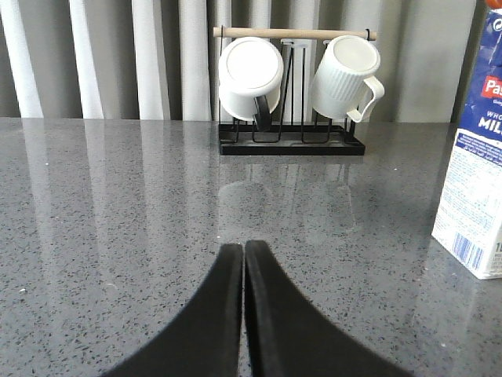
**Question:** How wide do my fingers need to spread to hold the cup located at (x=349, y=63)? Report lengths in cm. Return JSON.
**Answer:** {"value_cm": 9.8}

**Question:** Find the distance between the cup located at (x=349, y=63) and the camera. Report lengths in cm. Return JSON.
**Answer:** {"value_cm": 51.8}

